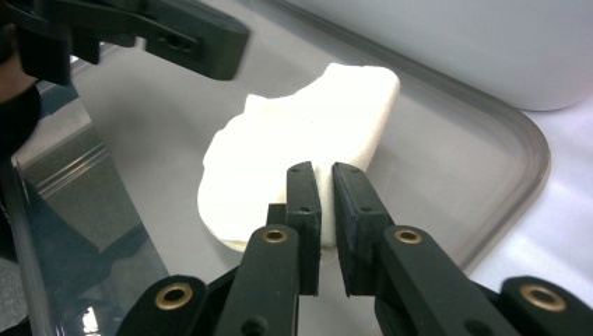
<question>Of the spot at pixel (339,157) and the spot at pixel (442,227), which sits deeper in the scene?</question>
<answer>the spot at pixel (442,227)</answer>
<question>Next: the spot at pixel (479,277) or the spot at pixel (509,72), which is closer to the camera?</question>
<answer>the spot at pixel (479,277)</answer>
<question>How far into the scene is the spot at pixel (130,277), counting from the camera, in cm?</question>
<answer>around 15 cm</answer>
<question>What is the Euclidean distance between the spot at pixel (509,72) and the spot at pixel (81,310), in cm?</question>
<answer>around 23 cm</answer>
<question>Depth estimate for the spot at pixel (81,310), please. Answer in cm.</question>
<answer>around 14 cm</answer>
